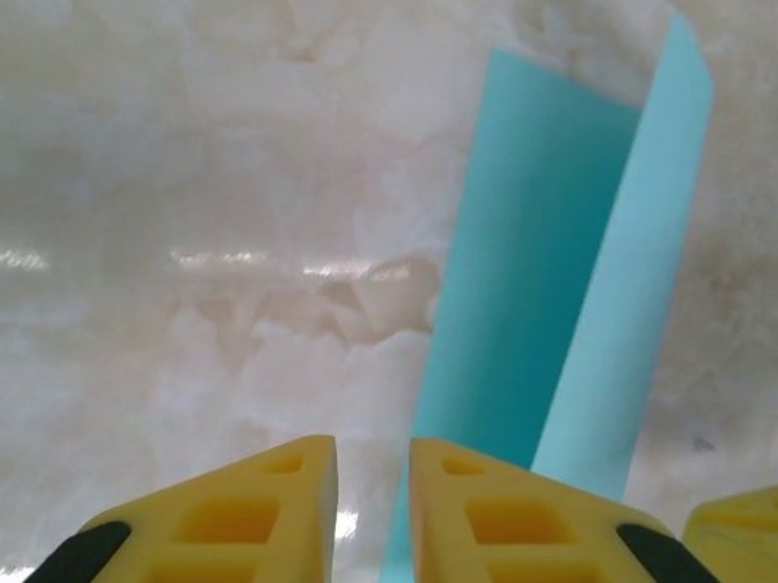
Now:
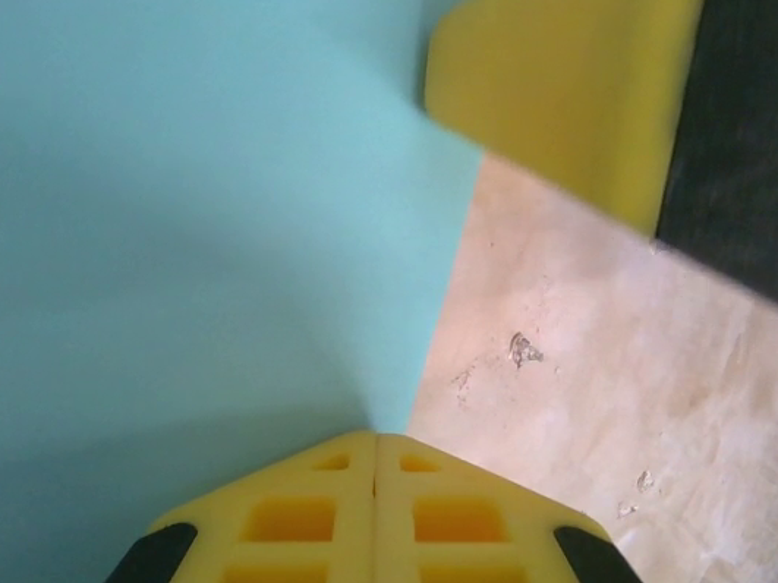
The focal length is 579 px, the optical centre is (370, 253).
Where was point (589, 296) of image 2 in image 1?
[652, 478]
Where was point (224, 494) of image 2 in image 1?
on the gripper
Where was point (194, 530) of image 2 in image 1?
on the gripper
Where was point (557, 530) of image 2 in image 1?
on the gripper
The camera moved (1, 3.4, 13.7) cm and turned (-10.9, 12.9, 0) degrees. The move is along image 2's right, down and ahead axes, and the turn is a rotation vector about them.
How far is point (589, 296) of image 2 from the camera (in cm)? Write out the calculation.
Same point in image 1: (652, 478)
Lens distortion: small
Corrected for the turn = (652, 478) rotated by (10.9, -12.9, 0) degrees = (494, 347)
Shift in x = 494 - 589 = -95 px
Pixels from centre = 494 - 370 = 124 px
Depth = (focal length × move right - pixels from centre × move ahead) / shift = (579 × 1 - 124 × 13.7) / (-95) = (579 - 1698.8) / (-95) = -1119.8 / (-95) = 11.8 cm
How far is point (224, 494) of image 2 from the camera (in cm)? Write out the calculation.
Same point in image 1: it moves with the camera, so can't triangulate
Depth ≈ 7.1 cm
